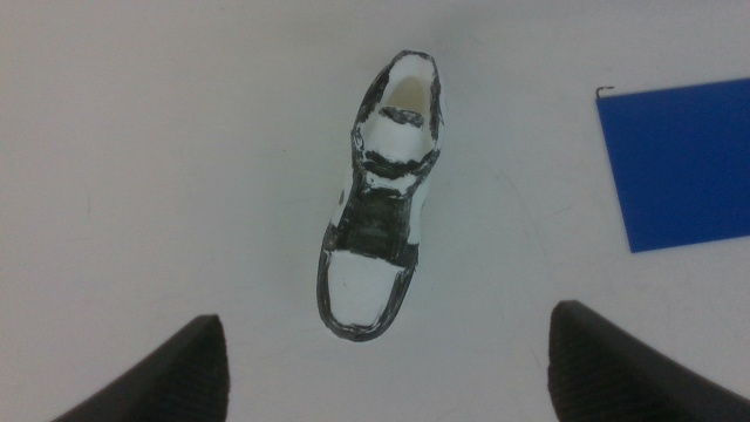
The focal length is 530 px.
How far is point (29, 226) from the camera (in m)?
0.315
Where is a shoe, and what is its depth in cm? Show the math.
Position in the image: (370, 239)
Edge pixels: (348, 339), (420, 51)
Span in pixels = √((420 − 348)² + (339 − 51)²) = 297 px
Real span ≈ 15.4 cm
Distance = focal length × real span ÷ span in pixels = 530 × 15.4 ÷ 297 = 27.5 cm
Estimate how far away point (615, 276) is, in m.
0.311
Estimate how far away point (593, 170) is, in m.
0.324
